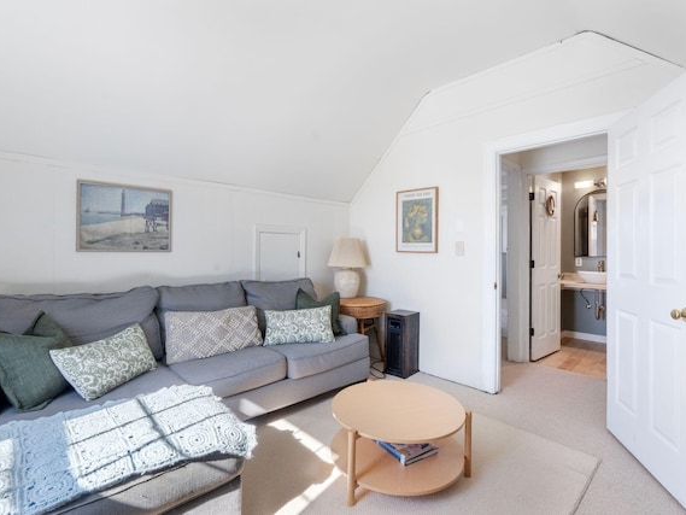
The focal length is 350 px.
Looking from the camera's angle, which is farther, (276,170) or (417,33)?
(276,170)

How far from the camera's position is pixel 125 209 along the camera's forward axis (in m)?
2.66

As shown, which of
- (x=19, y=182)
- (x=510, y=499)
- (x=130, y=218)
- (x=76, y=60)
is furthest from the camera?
(x=130, y=218)

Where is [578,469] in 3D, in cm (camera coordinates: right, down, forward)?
(126, 113, 186)

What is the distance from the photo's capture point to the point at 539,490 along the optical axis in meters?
1.70

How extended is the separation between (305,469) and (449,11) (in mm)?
2788

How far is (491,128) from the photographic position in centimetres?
286

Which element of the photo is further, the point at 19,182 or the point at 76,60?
the point at 19,182

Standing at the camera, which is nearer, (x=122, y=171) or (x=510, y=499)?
(x=510, y=499)

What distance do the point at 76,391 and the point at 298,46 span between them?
233 centimetres

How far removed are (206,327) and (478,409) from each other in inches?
80.2

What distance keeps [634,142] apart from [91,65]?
3062 millimetres

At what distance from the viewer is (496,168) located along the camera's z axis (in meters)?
2.84

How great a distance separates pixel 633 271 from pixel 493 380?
1.34 metres

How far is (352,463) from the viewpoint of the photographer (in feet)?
5.26

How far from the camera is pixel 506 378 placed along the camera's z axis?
320cm

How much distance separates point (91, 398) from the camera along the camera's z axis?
5.82 ft

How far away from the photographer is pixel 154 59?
6.75ft

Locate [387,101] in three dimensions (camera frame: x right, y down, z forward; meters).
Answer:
(0.40, -1.38, 3.12)

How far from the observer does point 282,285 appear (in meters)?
3.17

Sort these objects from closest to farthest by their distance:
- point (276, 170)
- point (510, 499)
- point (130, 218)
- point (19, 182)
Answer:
point (510, 499)
point (19, 182)
point (130, 218)
point (276, 170)

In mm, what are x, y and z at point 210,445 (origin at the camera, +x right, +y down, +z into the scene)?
(-502, 714, 1358)

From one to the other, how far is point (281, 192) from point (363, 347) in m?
1.71
